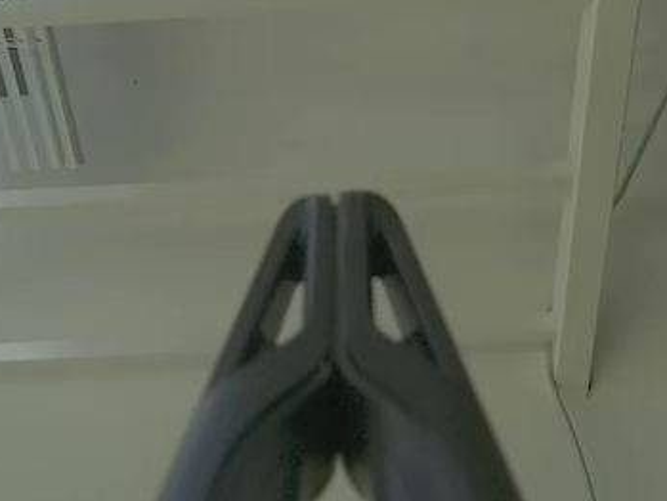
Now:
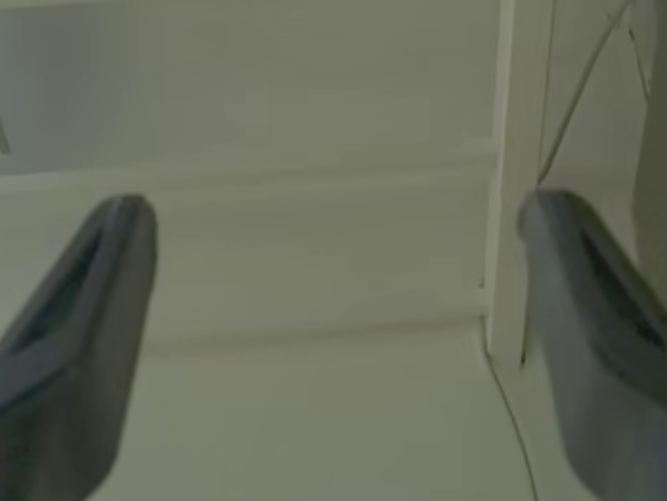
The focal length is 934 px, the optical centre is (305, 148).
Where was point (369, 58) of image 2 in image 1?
[442, 77]
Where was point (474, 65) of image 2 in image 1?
[548, 87]
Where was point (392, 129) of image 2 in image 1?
[463, 148]
